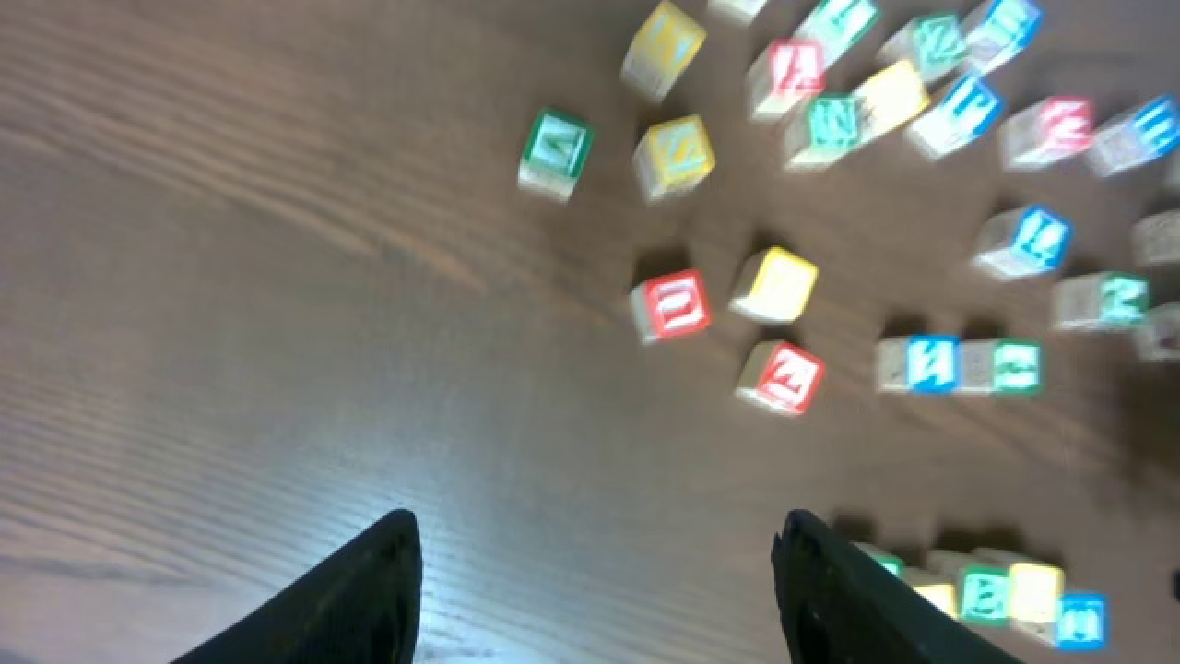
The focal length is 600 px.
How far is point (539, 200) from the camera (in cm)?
33.3
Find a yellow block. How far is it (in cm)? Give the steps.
Position in the image: (677, 139)
Edge pixels: (670, 123), (691, 184)
Size in the image = √((691 - 670)² + (184 - 123)²) = 65 px
Physical size ≈ 3.4 cm
Distance = focal length · physical size / size in the image = 600 · 3.4 / 65 = 31.4 cm
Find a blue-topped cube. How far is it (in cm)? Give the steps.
Position in the image: (1083, 605)
Edge pixels: (1057, 622), (1107, 622)
Size in the image = 1107 - 1057 = 50 px
Physical size ≈ 2.9 cm
Distance = focal length · physical size / size in the image = 600 · 2.9 / 50 = 34.8 cm
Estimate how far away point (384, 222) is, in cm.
31.9
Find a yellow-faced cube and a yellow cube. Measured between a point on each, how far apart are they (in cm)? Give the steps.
Yellow-faced cube: pixel (777, 283), depth ≈ 31.8 cm
Yellow cube: pixel (670, 37), depth ≈ 31.7 cm
Difference across the image ≈ 14.2 cm
Depth difference = 31.8 - 31.7 = 0.1 cm
Straight-line distance = √(difference across the image² + depth difference²) = √(14.2² + 0.1²) = 14.2 cm
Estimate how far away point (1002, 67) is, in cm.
38.4
